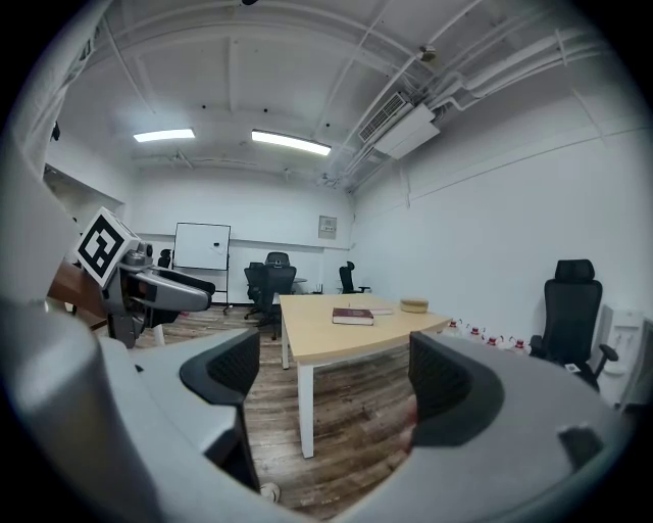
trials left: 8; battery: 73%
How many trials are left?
8 trials
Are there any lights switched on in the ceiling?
Yes, there are lit ceiling lights.
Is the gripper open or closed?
It is open.
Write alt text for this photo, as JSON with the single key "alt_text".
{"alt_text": "Wide-angle view past a gripper of a white-walled room with a light wooden table, office chairs and a wood-look floor."}
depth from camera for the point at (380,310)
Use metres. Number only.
0.95
